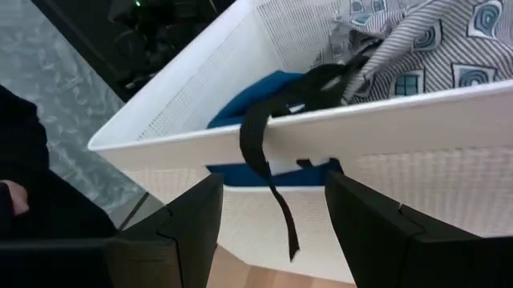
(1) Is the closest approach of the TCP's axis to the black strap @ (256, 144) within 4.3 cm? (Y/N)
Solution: Y.
